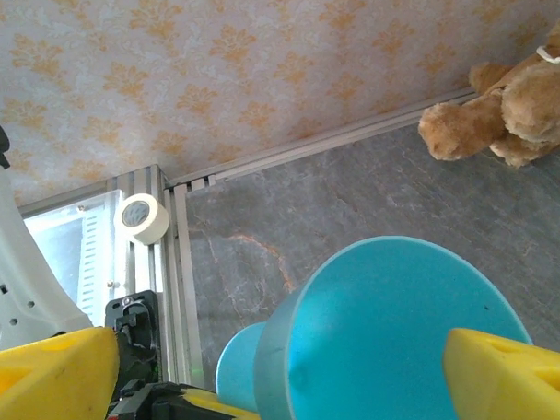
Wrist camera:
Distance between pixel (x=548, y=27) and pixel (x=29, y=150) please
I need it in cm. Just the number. 78.6
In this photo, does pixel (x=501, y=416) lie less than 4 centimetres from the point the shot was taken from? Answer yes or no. no
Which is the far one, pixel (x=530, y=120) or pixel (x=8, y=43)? pixel (x=8, y=43)
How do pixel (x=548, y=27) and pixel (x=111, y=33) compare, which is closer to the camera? pixel (x=111, y=33)
